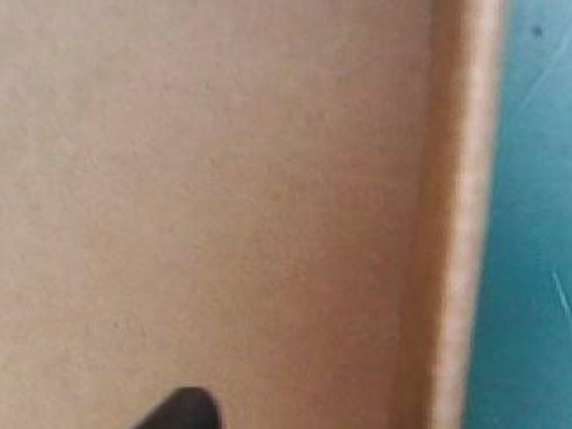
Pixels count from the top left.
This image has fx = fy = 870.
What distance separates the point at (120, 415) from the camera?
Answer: about 20.1 cm
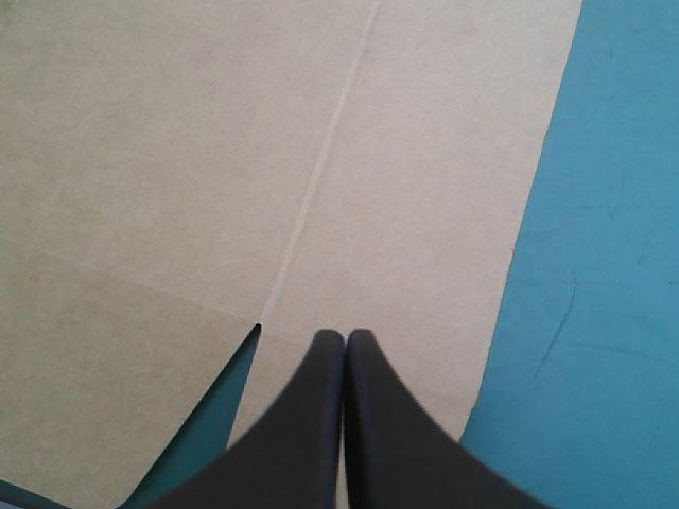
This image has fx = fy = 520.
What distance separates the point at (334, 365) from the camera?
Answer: about 10.0 cm
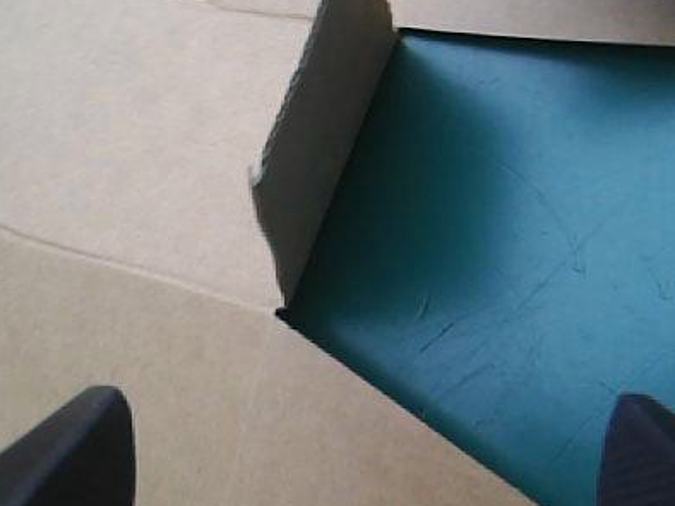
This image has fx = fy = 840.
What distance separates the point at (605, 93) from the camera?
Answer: about 23.7 cm
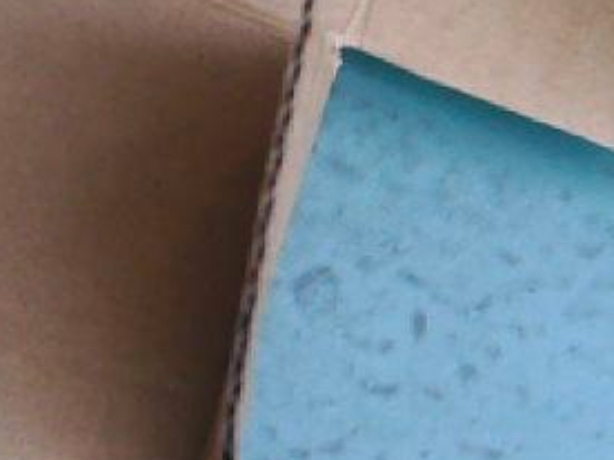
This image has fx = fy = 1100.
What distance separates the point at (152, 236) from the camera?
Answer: about 19.3 cm
